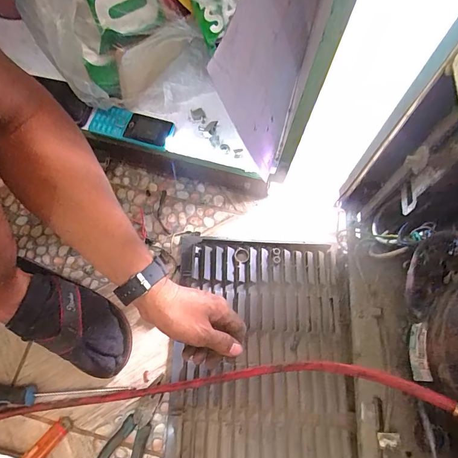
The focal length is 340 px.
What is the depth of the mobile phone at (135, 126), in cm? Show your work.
Edge pixels: (90, 117), (170, 137)
Physical size across the line of sight ≈ 12.5 cm
Size in pixels = sqrt((170 - 90)^2 + (137 - 117)^2) = 82 px
Distance = focal length * physical size / size in pixels = 340 * 12.5 / 82 = 51.8 cm
